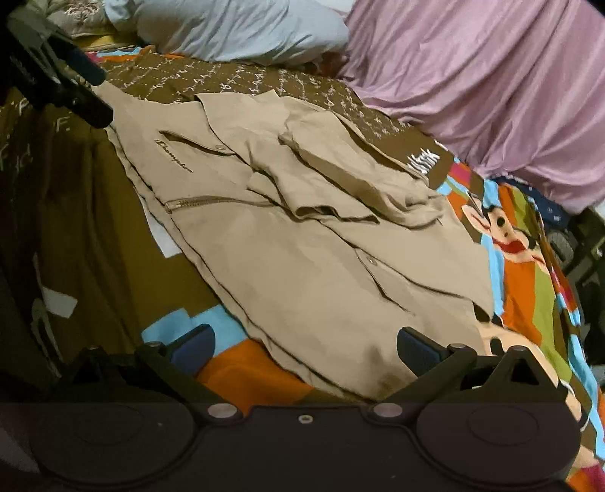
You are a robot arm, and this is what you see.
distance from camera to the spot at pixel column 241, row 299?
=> ~17 cm
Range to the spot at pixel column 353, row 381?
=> ~16 cm
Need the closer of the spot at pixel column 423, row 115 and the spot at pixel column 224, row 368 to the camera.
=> the spot at pixel column 224, row 368
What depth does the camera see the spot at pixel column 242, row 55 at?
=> ~76 cm
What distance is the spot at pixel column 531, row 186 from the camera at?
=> ~108 cm
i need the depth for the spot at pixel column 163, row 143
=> ~30 cm
